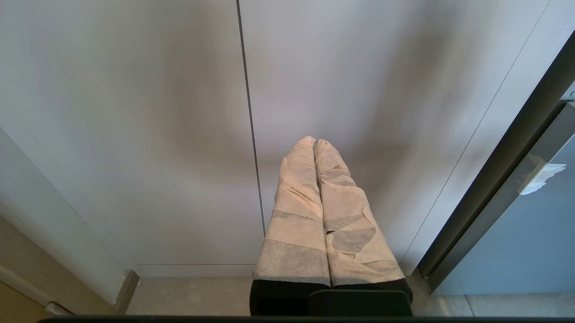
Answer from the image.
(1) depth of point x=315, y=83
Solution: It's about 52.2 cm away.
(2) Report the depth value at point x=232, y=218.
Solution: Point x=232, y=218 sits about 81.1 cm away.
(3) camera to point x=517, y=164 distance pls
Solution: About 64.5 cm.
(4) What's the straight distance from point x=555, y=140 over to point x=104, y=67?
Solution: It comes to 80.8 cm.
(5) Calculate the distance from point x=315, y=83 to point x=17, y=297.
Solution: Straight line: 75.0 cm.
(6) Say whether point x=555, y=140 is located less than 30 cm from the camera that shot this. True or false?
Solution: false
